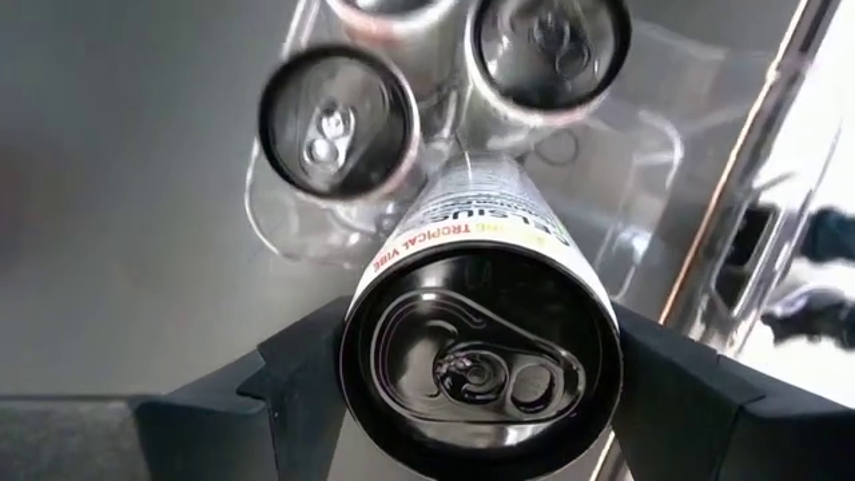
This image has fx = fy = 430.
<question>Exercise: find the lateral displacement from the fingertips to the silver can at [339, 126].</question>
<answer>About 4.3 cm left.</answer>
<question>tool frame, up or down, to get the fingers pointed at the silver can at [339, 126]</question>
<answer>Move the gripper up.</answer>
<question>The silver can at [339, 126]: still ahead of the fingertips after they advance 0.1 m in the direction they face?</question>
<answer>No</answer>
